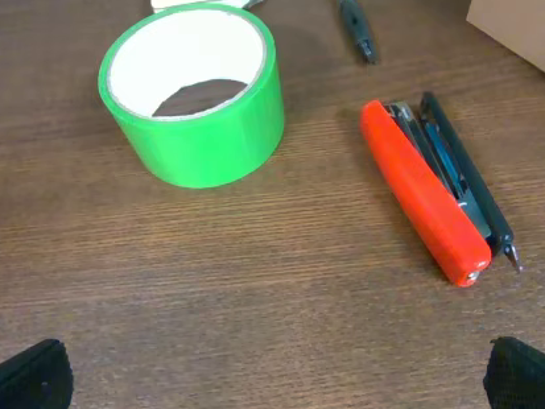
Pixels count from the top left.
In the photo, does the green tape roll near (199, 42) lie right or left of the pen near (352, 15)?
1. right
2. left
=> 2.
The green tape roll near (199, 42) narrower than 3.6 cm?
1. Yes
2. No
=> 2.
